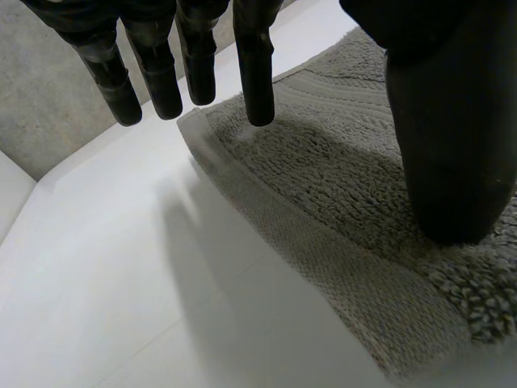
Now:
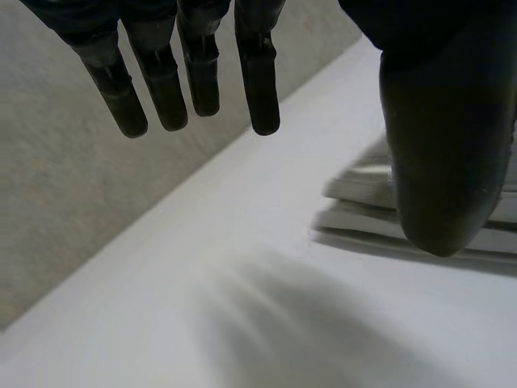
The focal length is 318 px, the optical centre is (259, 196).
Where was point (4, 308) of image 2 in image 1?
[62, 138]
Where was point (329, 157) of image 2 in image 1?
out of view
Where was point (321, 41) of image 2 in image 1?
out of view
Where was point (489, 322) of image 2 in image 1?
out of view
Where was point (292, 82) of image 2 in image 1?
out of view
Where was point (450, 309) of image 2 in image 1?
out of view
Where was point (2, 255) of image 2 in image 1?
[59, 81]
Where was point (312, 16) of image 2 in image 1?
out of view
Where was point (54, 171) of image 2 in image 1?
out of view
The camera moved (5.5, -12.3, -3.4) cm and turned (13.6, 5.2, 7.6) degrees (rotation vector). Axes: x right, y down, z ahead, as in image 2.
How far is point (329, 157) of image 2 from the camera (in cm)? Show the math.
Same point in image 1: out of view, so can't triangulate
Depth by eye ≈ 41.4 cm
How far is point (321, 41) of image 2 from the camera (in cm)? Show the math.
Same point in image 1: out of view, so can't triangulate
Depth by eye ≈ 83.4 cm
